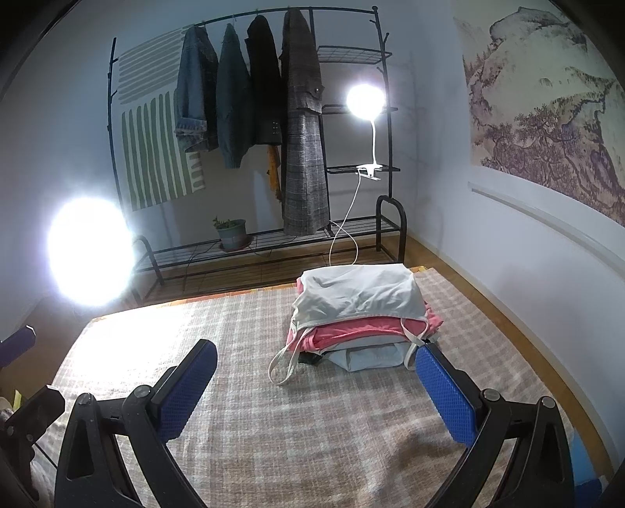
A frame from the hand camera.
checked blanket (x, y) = (273, 410)
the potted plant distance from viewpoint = 1087 mm
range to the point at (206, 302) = 603 mm
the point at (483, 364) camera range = 348 mm
